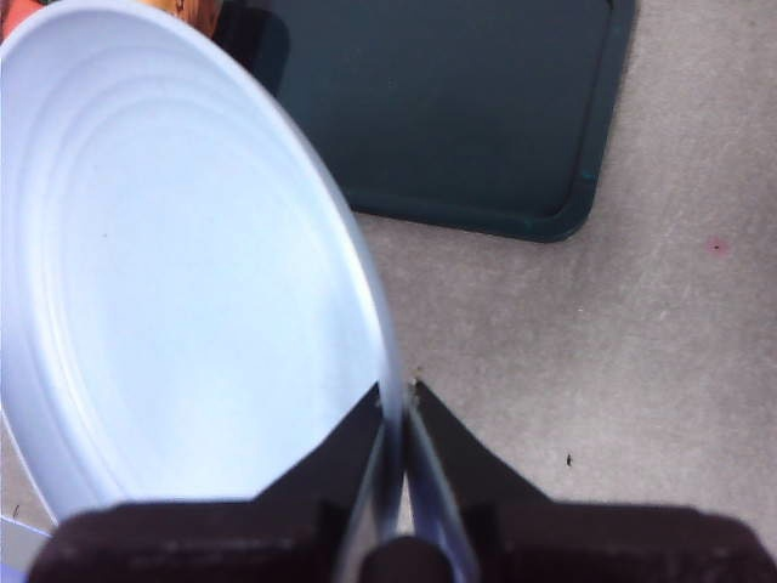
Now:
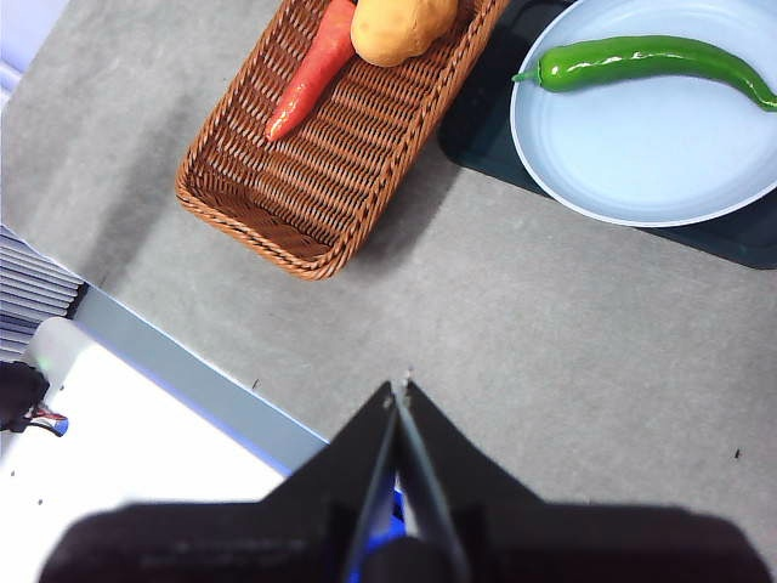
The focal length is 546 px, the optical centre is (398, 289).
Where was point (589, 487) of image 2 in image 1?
hidden
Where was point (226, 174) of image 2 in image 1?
out of view
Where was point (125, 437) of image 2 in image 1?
out of view
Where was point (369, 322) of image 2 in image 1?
hidden
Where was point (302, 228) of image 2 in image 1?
hidden
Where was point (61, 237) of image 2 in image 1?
out of view
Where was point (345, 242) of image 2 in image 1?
hidden
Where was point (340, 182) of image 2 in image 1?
hidden
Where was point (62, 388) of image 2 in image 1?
out of view
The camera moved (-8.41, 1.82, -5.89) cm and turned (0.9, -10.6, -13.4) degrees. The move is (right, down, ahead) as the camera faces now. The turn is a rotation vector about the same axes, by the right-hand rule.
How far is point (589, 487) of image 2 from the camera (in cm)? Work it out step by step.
Same point in image 1: hidden, so can't triangulate
Depth ~ 34.6 cm
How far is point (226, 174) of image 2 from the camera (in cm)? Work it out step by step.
Same point in image 1: out of view, so can't triangulate
Depth ~ 48.6 cm
